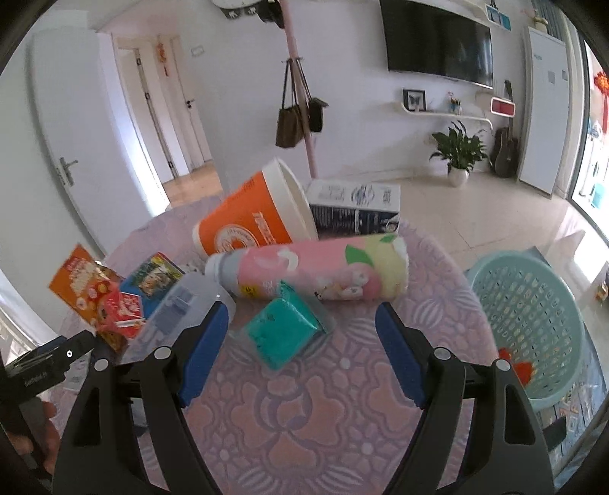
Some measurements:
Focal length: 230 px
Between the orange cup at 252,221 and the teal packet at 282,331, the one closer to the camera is the teal packet.
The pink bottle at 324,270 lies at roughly 6.5 inches from the camera.
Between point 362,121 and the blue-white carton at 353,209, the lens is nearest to the blue-white carton at 353,209.
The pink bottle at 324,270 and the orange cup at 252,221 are 3.3 inches apart.
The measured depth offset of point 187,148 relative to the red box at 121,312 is 101.7 inches.
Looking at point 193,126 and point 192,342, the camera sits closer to point 192,342.
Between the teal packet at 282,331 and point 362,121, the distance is 66.7 inches.
